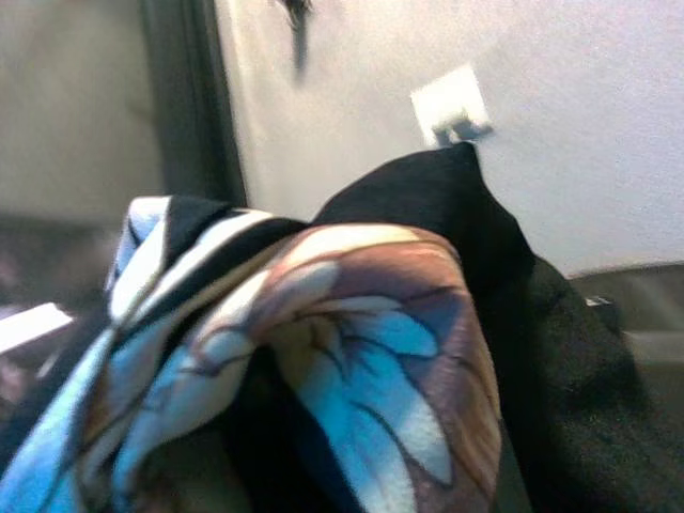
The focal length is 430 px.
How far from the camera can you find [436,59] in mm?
515

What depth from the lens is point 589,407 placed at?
3.38 inches

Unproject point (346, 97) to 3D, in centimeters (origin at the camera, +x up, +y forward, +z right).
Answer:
(21.2, 59.6, 0.7)

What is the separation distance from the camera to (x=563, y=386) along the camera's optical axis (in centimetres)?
8.8

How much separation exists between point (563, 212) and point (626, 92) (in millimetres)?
121

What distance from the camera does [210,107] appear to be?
0.728 metres

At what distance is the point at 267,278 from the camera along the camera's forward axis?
0.205ft

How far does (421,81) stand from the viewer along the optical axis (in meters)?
0.526

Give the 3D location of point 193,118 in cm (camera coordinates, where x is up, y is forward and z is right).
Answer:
(22.1, 71.6, -24.6)

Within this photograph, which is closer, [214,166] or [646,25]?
[646,25]

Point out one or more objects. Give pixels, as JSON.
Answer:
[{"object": "bunched garment", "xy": [353, 353]}]

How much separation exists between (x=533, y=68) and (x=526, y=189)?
0.417 feet

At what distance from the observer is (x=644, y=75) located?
0.392 m

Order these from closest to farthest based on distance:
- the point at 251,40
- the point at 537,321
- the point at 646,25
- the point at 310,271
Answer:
the point at 310,271 < the point at 537,321 < the point at 646,25 < the point at 251,40

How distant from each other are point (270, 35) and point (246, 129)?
0.504 feet

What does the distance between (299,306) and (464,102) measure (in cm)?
48.8

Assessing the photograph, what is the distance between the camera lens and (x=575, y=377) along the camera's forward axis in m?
0.089

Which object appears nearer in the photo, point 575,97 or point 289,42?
point 575,97
